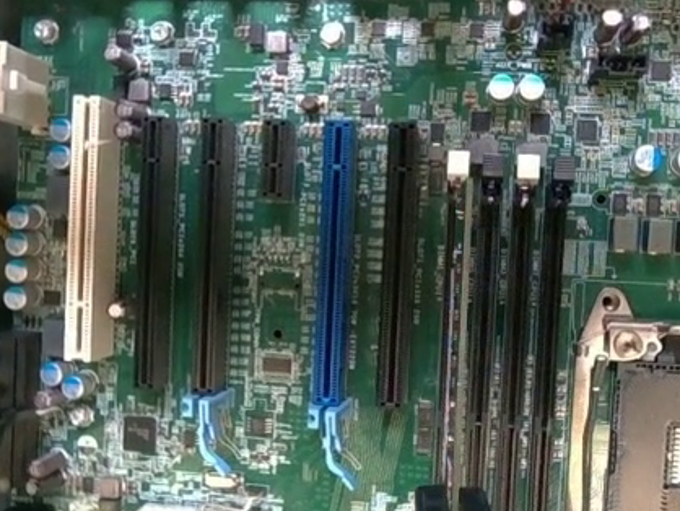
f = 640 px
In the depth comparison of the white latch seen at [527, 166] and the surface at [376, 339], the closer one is the white latch seen at [527, 166].
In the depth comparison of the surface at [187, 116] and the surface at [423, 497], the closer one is the surface at [423, 497].
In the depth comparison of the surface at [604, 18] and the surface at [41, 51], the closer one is the surface at [604, 18].
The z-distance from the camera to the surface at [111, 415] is 23.1 cm.
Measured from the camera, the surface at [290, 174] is 21.3 cm away.
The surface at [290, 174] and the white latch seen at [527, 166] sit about 7.7 cm from each other.
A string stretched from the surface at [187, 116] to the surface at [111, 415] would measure 10.7 cm.
